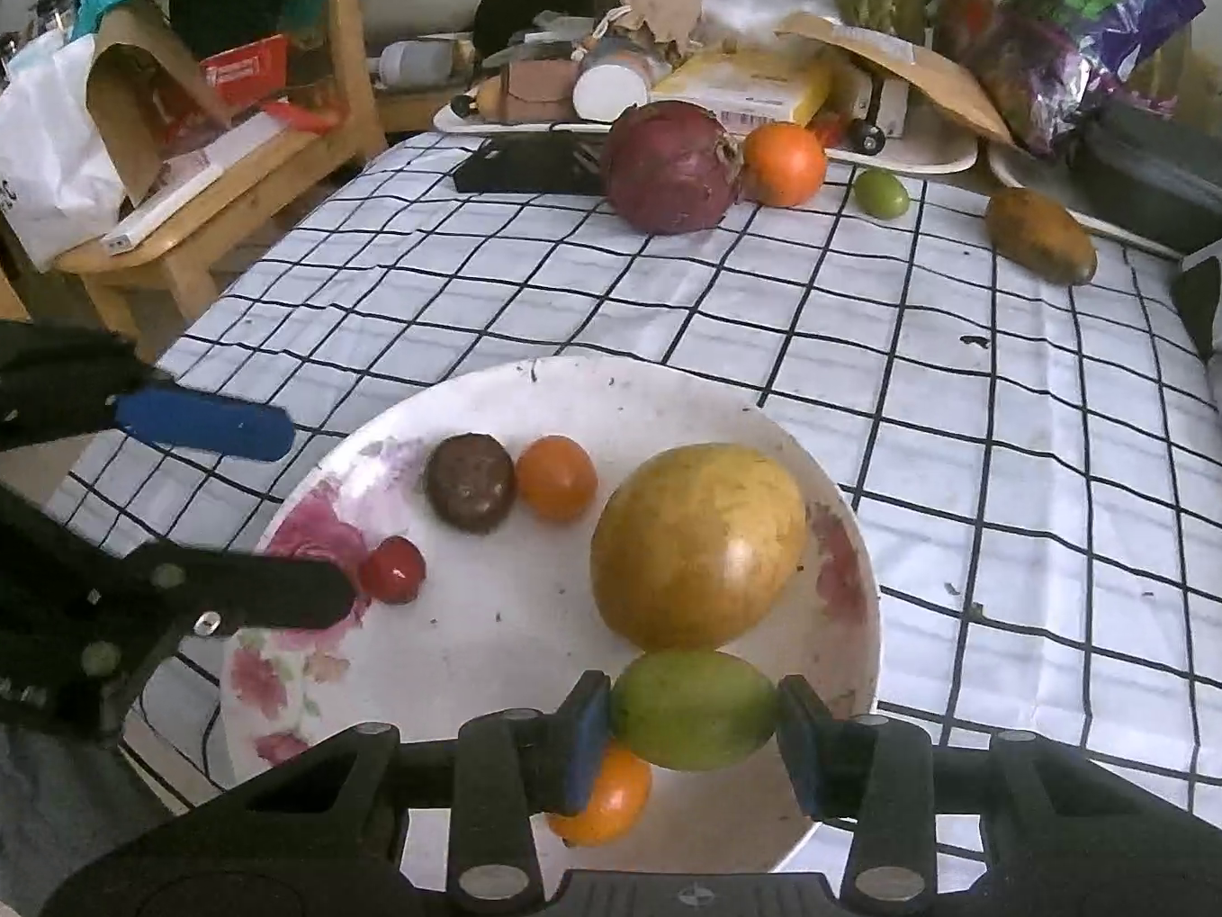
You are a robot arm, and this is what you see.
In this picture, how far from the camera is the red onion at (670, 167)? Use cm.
29.9 centimetres

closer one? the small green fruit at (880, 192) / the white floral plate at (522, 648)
the white floral plate

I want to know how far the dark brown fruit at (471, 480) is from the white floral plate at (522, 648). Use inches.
2.3 inches

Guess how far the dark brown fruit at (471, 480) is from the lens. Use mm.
218 millimetres

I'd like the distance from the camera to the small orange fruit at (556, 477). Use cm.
21.9 centimetres

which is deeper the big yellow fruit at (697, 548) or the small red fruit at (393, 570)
the small red fruit

